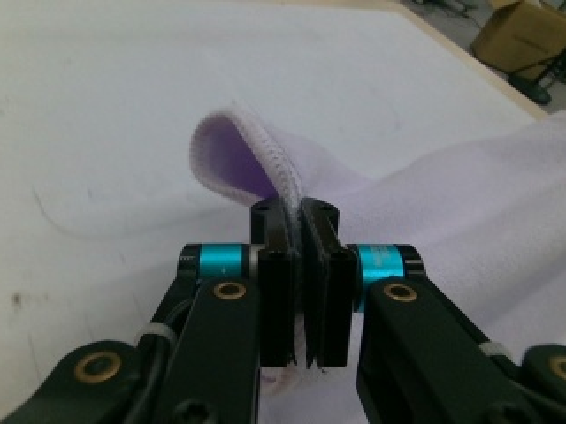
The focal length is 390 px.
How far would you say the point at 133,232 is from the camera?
0.570ft

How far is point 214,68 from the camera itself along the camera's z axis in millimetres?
285

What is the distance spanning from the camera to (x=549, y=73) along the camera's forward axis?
95.64 inches

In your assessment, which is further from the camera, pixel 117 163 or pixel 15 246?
pixel 117 163

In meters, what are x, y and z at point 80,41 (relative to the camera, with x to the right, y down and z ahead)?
(-0.139, -0.117, 0.251)

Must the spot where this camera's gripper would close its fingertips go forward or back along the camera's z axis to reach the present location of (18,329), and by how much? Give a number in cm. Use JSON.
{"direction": "forward", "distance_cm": 1.8}

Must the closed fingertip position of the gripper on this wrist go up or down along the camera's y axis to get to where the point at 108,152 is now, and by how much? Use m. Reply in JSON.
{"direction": "up", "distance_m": 0.039}

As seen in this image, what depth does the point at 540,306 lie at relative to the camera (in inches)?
9.34

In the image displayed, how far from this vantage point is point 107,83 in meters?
0.233

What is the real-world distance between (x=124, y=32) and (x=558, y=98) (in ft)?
9.386

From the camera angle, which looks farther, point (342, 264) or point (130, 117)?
point (130, 117)

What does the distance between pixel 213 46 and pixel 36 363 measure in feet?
0.848

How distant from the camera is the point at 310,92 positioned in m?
0.308

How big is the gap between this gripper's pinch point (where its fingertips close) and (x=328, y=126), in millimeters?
188

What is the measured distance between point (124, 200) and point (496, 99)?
41.1 centimetres

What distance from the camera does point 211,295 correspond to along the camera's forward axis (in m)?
0.068

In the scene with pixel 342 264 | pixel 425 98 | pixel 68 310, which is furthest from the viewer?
pixel 425 98

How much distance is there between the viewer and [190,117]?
240mm

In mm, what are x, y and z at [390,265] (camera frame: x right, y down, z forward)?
(22, 11, 84)

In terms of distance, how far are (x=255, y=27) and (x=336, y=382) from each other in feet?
1.014

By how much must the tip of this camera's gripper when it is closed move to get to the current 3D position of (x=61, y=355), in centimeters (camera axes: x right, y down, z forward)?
(-8.1, 4.5, 1.8)

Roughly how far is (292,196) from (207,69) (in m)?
0.211

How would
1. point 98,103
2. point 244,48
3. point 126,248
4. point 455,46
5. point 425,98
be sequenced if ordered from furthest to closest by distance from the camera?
1. point 455,46
2. point 425,98
3. point 244,48
4. point 98,103
5. point 126,248

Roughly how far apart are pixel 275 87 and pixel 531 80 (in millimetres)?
2760

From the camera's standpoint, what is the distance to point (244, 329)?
61 millimetres

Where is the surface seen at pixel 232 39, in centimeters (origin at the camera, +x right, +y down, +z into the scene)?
(-4.3, -14.6, 32.2)

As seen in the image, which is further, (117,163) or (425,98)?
(425,98)
